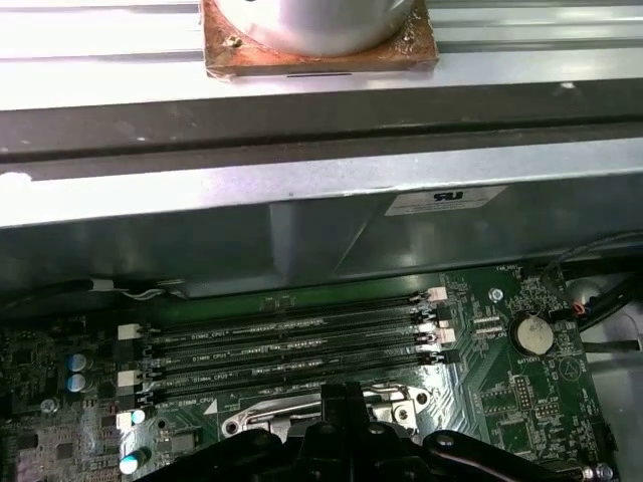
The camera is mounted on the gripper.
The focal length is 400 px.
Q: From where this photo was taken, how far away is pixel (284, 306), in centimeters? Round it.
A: 20 centimeters
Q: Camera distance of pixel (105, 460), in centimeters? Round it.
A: 18 centimeters
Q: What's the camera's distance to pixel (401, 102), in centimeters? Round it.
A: 7 centimeters
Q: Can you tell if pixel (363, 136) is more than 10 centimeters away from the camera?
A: no
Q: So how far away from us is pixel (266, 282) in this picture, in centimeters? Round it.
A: 19 centimeters
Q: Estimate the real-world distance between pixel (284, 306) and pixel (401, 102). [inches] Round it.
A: 6 inches
